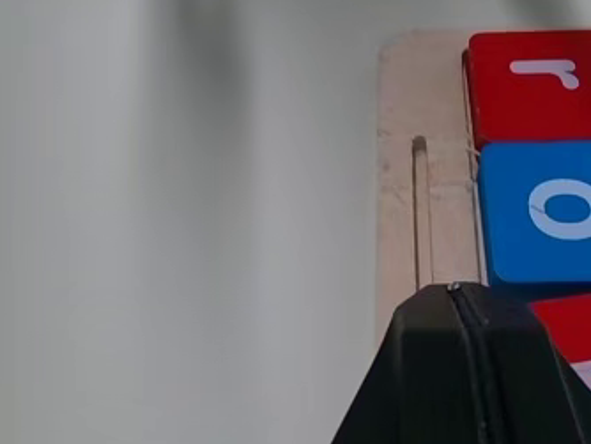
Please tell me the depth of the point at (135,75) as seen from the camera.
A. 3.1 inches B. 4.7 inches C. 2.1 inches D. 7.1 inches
D
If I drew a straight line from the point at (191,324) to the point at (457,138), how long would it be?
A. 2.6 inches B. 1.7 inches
A
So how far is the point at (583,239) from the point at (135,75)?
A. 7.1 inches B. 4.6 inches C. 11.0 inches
B
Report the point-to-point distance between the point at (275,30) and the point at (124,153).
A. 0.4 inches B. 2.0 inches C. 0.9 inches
B
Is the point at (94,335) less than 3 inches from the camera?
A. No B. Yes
A
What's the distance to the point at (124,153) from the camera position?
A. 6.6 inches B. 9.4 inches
A
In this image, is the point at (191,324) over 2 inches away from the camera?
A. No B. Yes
B
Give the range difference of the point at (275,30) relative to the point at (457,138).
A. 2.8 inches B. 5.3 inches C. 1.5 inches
C
